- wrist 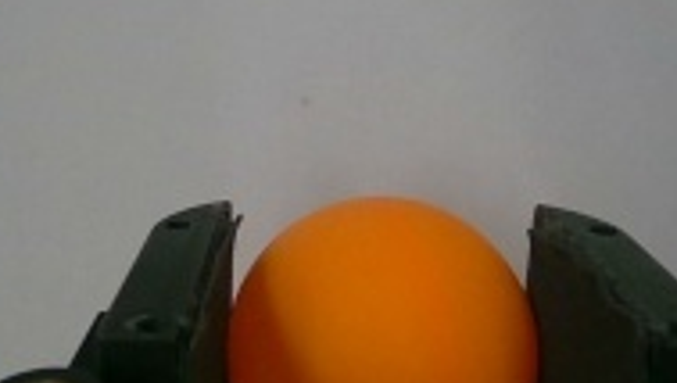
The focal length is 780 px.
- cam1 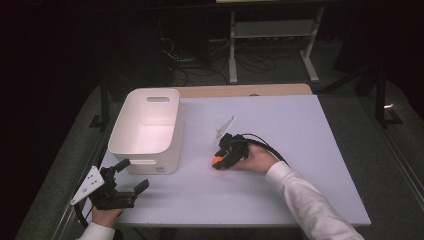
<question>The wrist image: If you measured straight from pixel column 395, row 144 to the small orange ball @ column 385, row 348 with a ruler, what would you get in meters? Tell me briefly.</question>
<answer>Just about 0.074m.</answer>
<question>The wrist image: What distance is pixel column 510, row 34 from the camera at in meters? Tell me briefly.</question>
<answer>About 0.148m from the camera.</answer>
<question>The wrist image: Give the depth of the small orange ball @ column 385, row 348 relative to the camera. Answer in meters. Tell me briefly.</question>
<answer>Roughly 0.071m.</answer>
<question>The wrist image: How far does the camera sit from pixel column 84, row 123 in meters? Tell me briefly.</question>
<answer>Maybe 0.147m.</answer>
